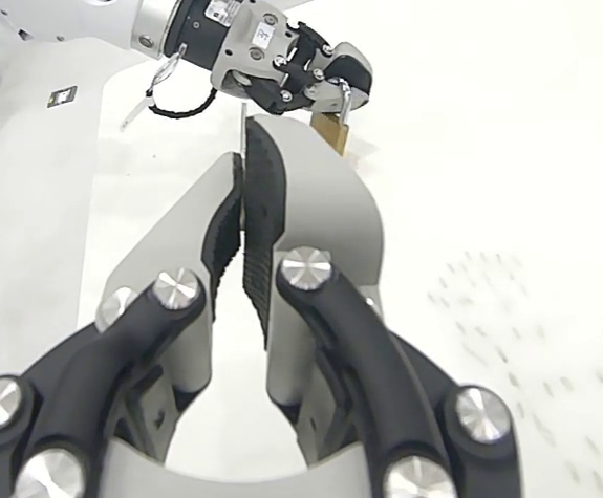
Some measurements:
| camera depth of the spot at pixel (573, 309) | 31 cm |
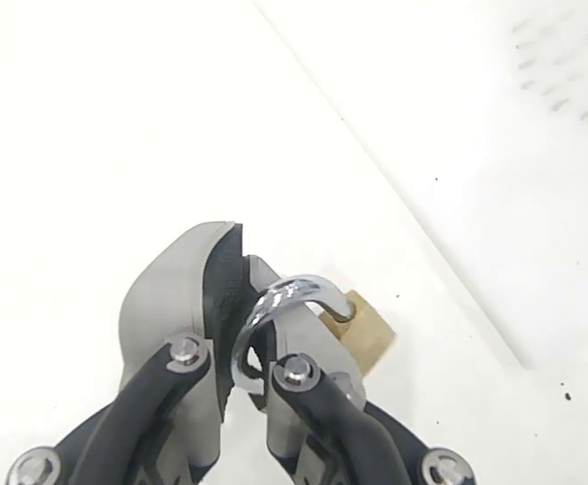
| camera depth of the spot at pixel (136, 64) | 19 cm |
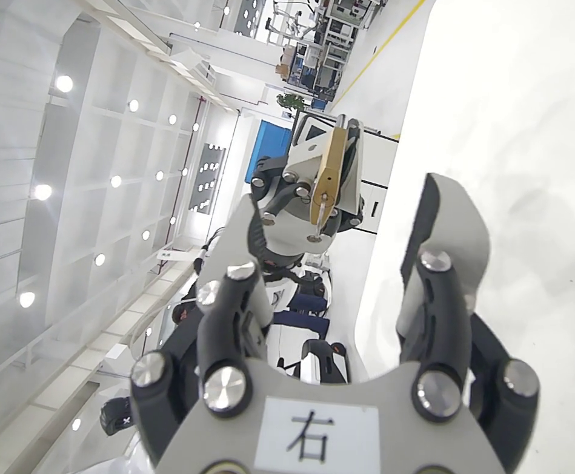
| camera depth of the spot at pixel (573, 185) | 15 cm |
